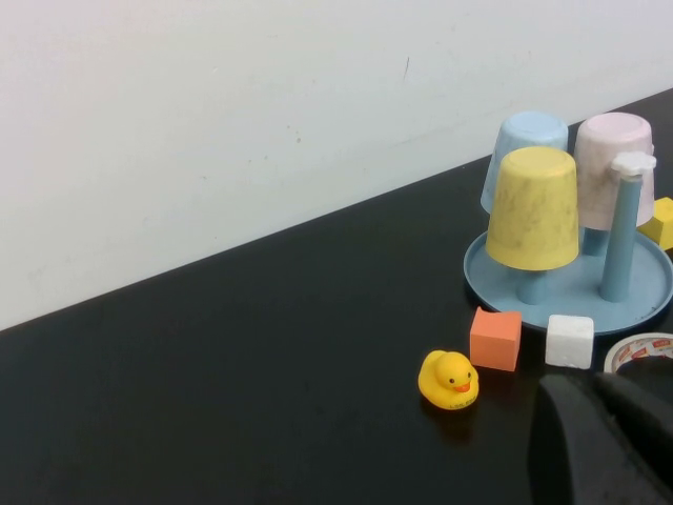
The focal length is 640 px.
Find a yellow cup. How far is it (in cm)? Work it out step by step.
Pixel: (533, 226)
Opposite edges: (532, 147), (532, 269)
Size in pixels = 269 - 147 = 122 px
Actual size ≈ 10.8 cm
Depth = focal length * actual size / size in pixels = 640 * 10.8 / 122 = 56.7 cm
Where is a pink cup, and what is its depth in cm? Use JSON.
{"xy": [611, 134], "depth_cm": 58.2}
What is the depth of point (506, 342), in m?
0.54
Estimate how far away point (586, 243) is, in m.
0.69
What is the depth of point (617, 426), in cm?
9.4
